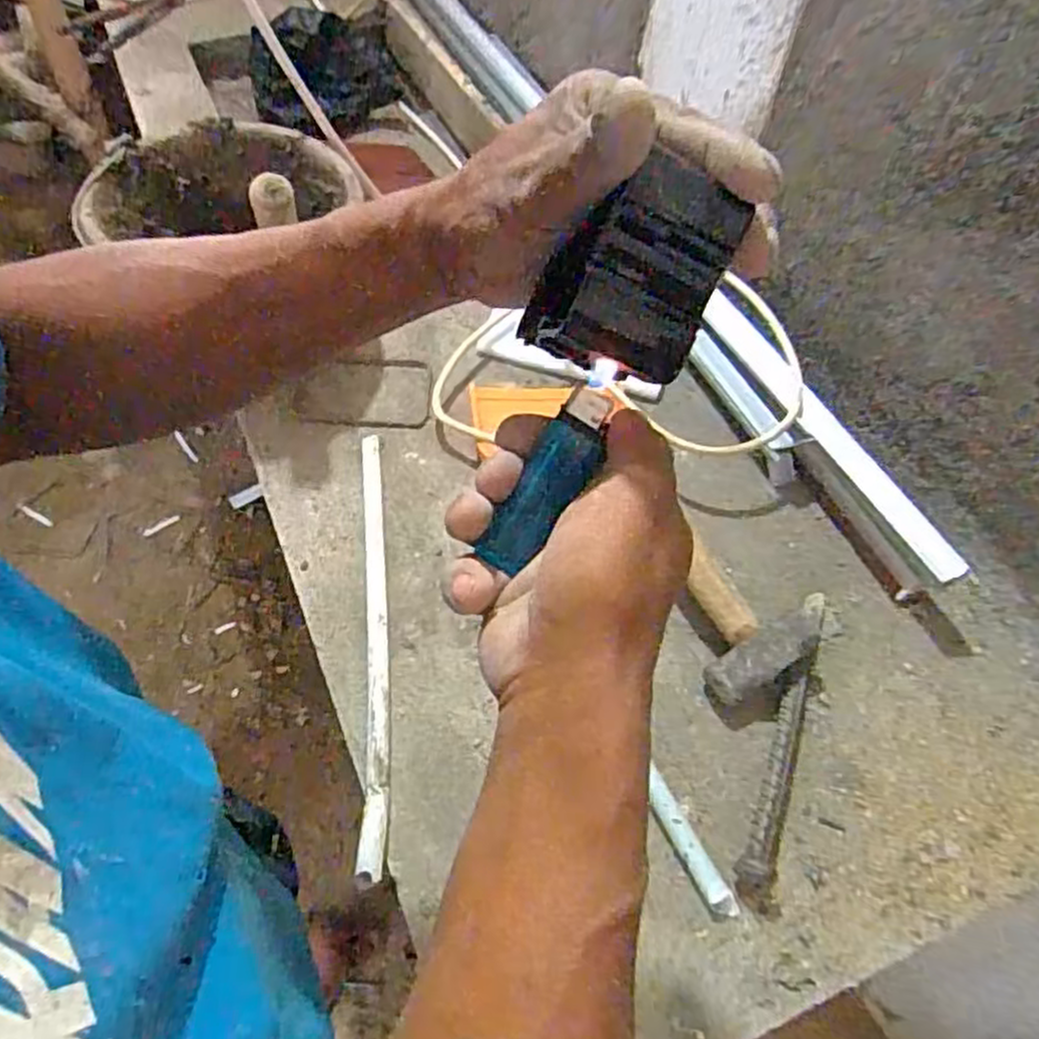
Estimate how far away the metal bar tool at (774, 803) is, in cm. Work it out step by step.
Opposite edges: (800, 661), (757, 913)
Actual size across the line of sight ≈ 19.3 cm
Apparent size = √((800 − 757)² + (913 − 661)²) = 256 px
Focal length ≈ 740 px
Distance from the camera = focal length × actual size / apparent size = 740 × 19.3 / 256 = 55.8 cm
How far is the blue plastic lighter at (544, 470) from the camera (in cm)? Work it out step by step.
Opposite edges: (608, 395), (485, 566)
Actual size across the line of sight ≈ 8.5 cm
Apparent size = √((608 − 485)² + (566 − 395)²) = 211 px
Distance from the camera = focal length × actual size / apparent size = 740 × 8.5 / 211 = 29.8 cm
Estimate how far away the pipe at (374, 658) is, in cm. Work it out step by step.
Opposite edges: (380, 444), (372, 884)
Actual size across the line of sight ≈ 37.3 cm
Apparent size = √((380 − 372)² + (884 − 444)²) = 440 px
Distance from the camera = focal length × actual size / apparent size = 740 × 37.3 / 440 = 62.7 cm
